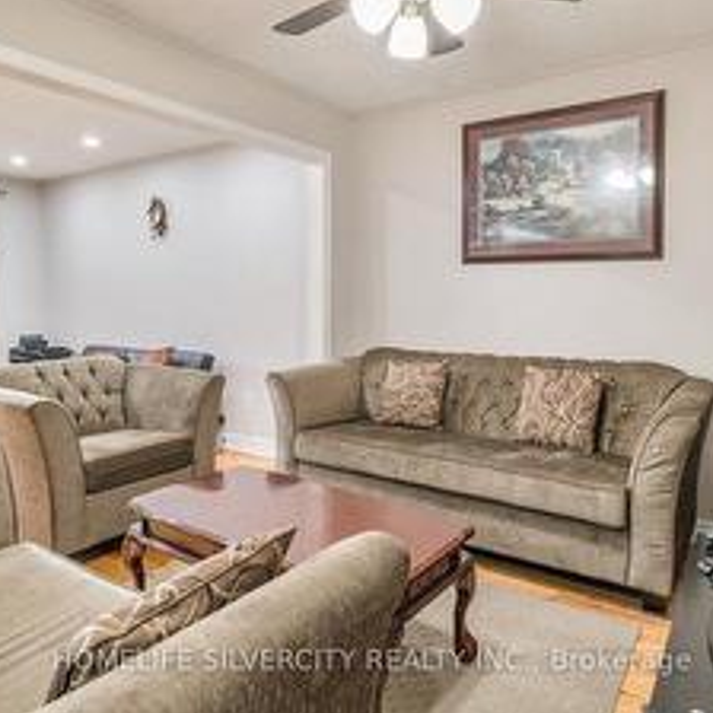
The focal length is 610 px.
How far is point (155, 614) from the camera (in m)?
0.914
